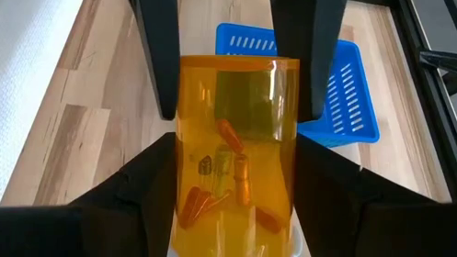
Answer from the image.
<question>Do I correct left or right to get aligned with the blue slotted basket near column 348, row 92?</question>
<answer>right</answer>
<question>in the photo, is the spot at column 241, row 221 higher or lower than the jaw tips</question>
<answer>lower</answer>
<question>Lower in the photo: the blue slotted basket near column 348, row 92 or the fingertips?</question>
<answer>the fingertips</answer>
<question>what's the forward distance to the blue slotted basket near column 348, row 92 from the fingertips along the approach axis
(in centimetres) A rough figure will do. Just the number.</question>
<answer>20</answer>
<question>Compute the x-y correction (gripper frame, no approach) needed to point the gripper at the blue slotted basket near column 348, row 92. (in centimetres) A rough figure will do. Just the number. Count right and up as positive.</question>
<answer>(14, -5)</answer>
